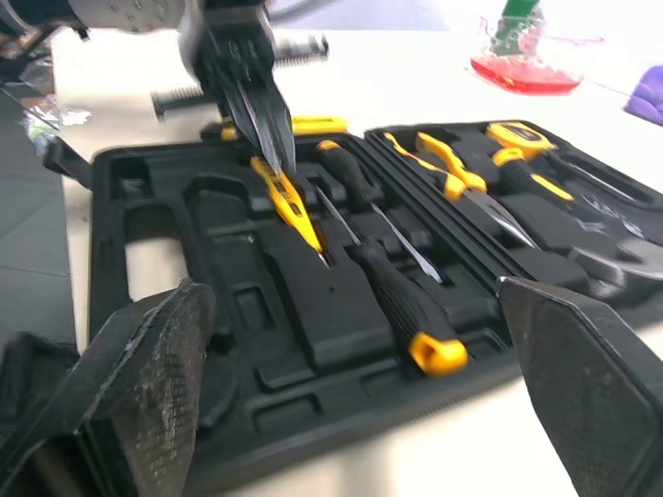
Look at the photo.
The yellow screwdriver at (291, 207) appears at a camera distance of 248 millimetres.
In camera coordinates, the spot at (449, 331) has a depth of 175 millimetres.
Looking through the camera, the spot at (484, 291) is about 206 millimetres away.
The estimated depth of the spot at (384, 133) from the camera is 339 millimetres.
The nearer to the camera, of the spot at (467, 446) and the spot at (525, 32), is the spot at (467, 446).
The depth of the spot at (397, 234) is 241 millimetres.
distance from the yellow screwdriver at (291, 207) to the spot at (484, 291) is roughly 120 millimetres
